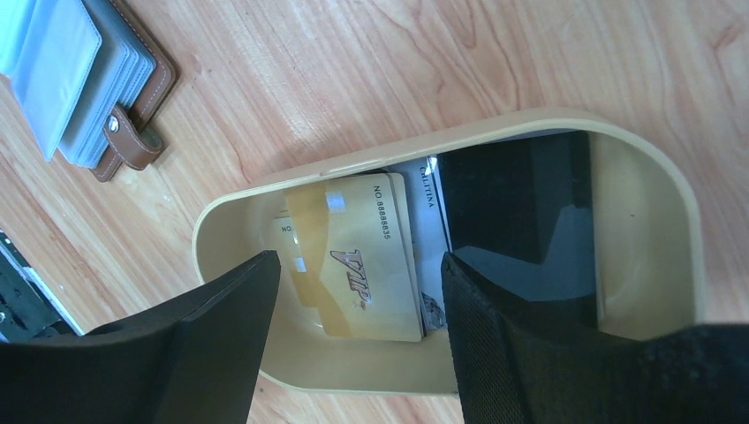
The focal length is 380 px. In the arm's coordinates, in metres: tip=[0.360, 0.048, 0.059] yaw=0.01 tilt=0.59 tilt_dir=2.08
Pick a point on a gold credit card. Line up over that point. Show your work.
Gold credit card: at (342, 209)
Spot straight below the gripper: (375, 234)
Offset right in the image ≈ -0.015 m
Offset up in the image ≈ 0.010 m
Image right, in the arm's axes = (cos(yaw), sin(yaw)) = (cos(0.01), sin(0.01)) = (1.000, 0.010)
Image up, in the arm's axes = (-sin(yaw), cos(yaw)) = (-0.010, 1.000)
Move = offset right · image right + offset up · image up = -0.015 · (1.000, 0.010) + 0.010 · (-0.010, 1.000) = (-0.015, 0.010) m
New position = tip + move = (0.360, 0.048) + (-0.015, 0.010) = (0.345, 0.058) m
Distance to move = √((-0.015)² + 0.010²) = 0.018 m
Already lined up (within 0.02 m)? 0.018 < 0.02, so yes
